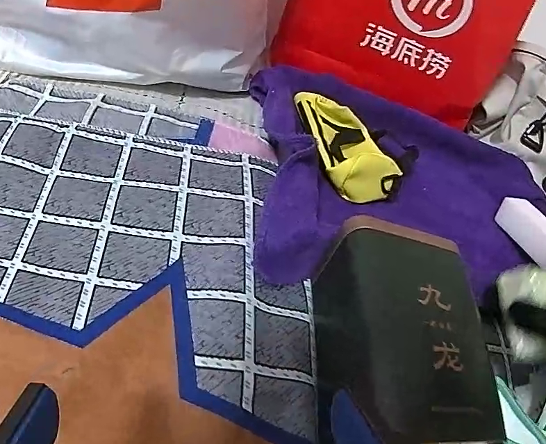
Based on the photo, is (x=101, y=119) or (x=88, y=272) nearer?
(x=88, y=272)

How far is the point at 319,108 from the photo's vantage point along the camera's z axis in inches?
14.08

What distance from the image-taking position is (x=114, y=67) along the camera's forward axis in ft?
1.020

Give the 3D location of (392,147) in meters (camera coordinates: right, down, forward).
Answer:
(0.110, -0.069, 0.376)

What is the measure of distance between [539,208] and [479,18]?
212 mm

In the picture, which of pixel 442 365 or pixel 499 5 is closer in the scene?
pixel 442 365

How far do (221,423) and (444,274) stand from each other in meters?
0.135

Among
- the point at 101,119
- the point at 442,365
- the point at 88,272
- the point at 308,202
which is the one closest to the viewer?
the point at 442,365

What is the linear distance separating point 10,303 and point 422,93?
16.24 inches

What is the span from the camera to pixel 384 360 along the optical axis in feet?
0.537

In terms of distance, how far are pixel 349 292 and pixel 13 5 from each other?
0.313 metres

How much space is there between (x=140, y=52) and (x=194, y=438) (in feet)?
0.884

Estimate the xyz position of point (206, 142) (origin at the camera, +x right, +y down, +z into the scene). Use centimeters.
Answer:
(-4.8, -6.0, 31.5)

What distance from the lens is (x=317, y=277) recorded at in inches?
9.61

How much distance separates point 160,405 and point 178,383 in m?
0.014

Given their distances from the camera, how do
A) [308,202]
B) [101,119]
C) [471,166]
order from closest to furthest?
1. [308,202]
2. [101,119]
3. [471,166]

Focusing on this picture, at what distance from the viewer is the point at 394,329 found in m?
0.175

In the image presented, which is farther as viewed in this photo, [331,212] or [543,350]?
[331,212]

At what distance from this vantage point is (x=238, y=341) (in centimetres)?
20.6

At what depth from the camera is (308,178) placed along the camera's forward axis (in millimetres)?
260

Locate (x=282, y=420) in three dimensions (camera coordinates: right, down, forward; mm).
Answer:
(7, 93, 187)

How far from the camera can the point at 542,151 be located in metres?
0.449

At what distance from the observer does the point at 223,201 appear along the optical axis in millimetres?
271
